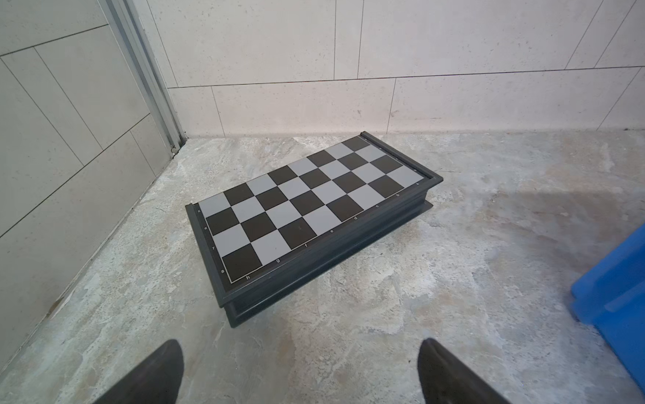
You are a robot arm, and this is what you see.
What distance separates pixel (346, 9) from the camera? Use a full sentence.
The range from the camera to pixel (346, 9) is 13.7 inches.
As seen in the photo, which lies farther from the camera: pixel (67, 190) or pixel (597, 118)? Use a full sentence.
As for pixel (67, 190) and pixel (597, 118), the farther away is pixel (597, 118).
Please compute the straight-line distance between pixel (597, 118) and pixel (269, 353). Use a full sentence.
From pixel (597, 118) to pixel (269, 353) it is 23.1 inches.
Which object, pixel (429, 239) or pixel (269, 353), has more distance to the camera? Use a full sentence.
Of pixel (429, 239) and pixel (269, 353), the more distant from the viewpoint is pixel (429, 239).
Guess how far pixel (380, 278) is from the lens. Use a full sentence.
The z-distance from the camera to pixel (380, 278) is 9.2 inches.
